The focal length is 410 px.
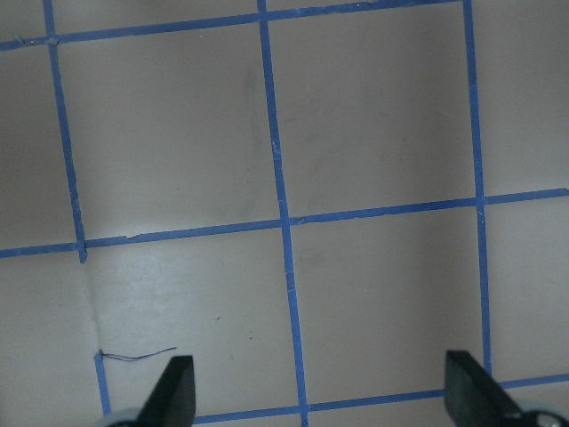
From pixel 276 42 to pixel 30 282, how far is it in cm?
41.1

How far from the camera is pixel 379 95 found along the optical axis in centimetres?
48.4

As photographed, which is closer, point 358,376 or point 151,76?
point 151,76

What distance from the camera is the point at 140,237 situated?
49.5 cm

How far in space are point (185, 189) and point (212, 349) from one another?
0.200 metres

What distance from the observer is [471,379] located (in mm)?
124

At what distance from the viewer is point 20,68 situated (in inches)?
18.53

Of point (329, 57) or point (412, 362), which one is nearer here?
point (329, 57)

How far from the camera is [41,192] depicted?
0.486 metres

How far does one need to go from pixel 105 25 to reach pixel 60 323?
0.359m

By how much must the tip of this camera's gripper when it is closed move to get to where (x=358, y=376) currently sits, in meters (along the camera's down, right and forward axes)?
(0.150, 0.077, 0.361)

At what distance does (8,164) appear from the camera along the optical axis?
0.482 meters

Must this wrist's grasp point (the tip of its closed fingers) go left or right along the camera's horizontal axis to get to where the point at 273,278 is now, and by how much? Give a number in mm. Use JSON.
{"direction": "left", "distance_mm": 31}

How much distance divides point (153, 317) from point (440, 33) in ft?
1.584

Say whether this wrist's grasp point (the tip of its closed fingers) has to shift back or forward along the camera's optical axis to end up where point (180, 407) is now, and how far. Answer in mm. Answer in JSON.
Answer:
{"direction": "back", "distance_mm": 32}

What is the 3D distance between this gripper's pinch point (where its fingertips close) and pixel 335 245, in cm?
34.6

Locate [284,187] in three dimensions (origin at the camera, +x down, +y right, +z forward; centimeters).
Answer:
(-2.8, -0.6, 49.3)

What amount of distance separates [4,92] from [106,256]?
222 mm

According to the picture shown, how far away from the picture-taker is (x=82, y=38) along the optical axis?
0.469m

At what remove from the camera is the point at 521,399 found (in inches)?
20.84

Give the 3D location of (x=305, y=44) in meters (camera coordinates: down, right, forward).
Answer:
(-0.192, 0.018, 0.476)

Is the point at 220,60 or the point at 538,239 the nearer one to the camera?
the point at 220,60

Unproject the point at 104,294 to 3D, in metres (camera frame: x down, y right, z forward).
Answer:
(0.103, -0.226, 0.501)

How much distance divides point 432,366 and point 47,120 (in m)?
0.556

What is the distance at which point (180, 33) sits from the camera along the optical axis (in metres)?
0.471
